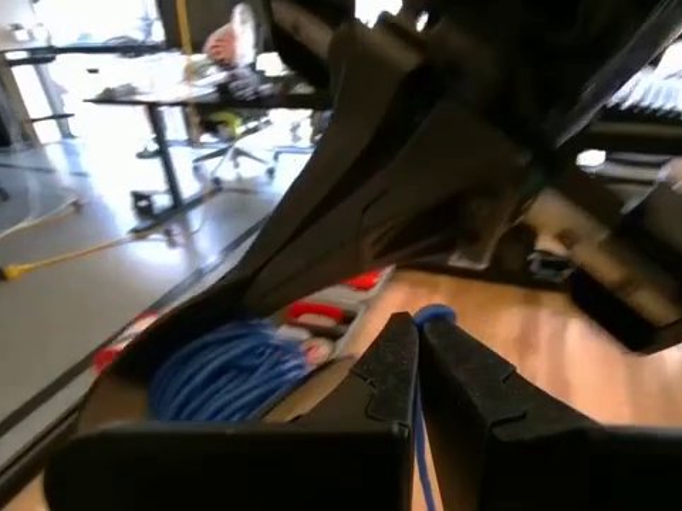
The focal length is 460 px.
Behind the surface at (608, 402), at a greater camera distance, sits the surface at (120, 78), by 2101 mm.
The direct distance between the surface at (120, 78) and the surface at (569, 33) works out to 2859 mm.
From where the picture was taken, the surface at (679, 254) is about 117 mm away.
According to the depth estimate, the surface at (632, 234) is 125 mm from the camera.
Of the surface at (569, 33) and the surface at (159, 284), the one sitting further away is the surface at (159, 284).
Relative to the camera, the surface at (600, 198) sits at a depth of 131 mm.
